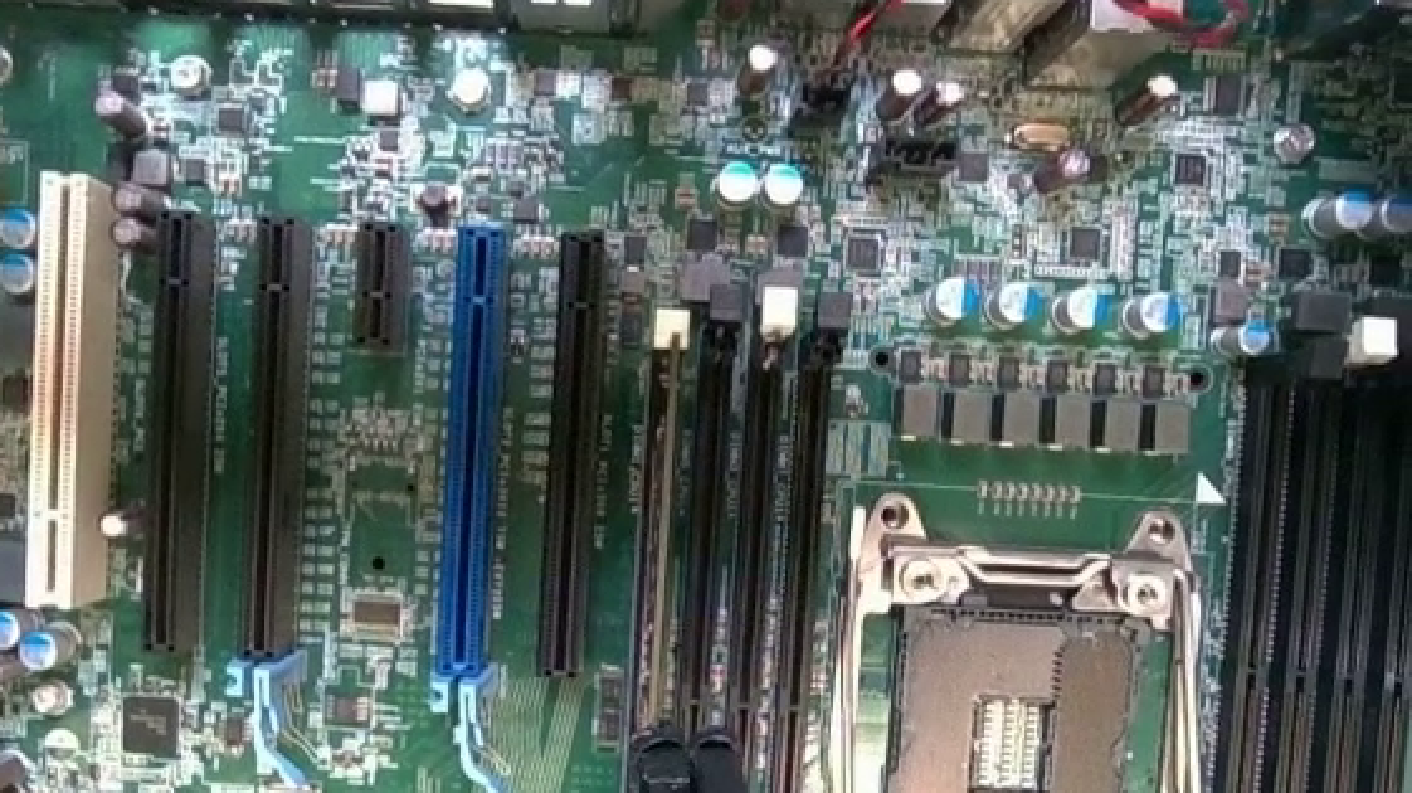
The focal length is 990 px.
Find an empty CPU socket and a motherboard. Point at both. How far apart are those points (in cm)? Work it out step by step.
Empty CPU socket: pixel (1013, 731), depth ≈ 20.8 cm
Motherboard: pixel (386, 602), depth ≈ 21.0 cm
Offset across the image ≈ 13.5 cm
Depth offset = 21.0 - 20.8 = 0.2 cm
Total distance = √(offset across the image² + depth offset²) = √(13.5² + 0.2²) = 13.5 cm
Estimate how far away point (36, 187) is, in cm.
20.6
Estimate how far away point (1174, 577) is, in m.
0.20
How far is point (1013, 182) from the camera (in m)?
0.20
